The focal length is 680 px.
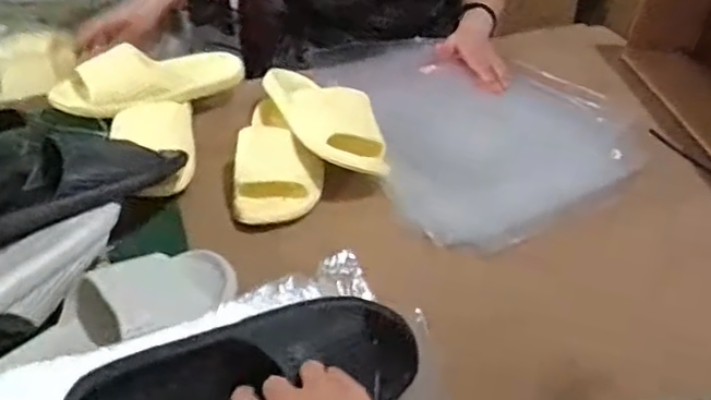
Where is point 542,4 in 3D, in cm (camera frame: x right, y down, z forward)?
(53.1, -55.6, 185.3)

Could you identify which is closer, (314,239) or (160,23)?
(314,239)

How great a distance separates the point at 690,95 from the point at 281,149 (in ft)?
1.928

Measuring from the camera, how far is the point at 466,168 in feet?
3.317

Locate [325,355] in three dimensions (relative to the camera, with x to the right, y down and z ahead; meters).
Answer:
(-0.021, 0.122, 0.557)

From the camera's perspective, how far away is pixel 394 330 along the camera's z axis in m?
0.579

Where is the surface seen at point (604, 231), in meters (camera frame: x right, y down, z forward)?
(0.309, 0.040, 0.814)

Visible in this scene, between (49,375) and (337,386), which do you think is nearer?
(337,386)

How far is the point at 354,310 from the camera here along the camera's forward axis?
0.577m

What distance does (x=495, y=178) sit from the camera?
0.978 meters

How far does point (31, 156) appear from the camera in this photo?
787mm

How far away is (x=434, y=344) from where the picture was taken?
0.672m

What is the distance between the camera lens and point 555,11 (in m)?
1.864

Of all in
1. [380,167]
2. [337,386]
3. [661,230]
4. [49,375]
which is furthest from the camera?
[380,167]

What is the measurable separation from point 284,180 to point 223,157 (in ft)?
0.373

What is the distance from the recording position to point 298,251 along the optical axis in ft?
2.592

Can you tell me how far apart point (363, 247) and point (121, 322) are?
254 mm

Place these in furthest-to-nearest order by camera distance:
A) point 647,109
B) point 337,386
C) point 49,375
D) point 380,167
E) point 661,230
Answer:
point 647,109 > point 380,167 > point 661,230 > point 49,375 > point 337,386

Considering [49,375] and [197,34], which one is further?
[197,34]

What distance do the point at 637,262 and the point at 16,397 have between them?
61.4 cm

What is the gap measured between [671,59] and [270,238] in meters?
0.650

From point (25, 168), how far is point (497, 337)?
0.521m

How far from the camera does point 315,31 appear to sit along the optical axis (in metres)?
1.195
